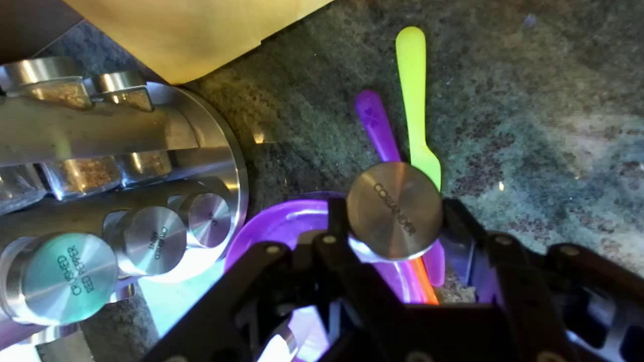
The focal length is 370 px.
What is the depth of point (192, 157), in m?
0.329
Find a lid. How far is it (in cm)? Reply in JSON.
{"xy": [63, 273], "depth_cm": 17.6}
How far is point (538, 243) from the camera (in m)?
0.284
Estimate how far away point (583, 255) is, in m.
0.116
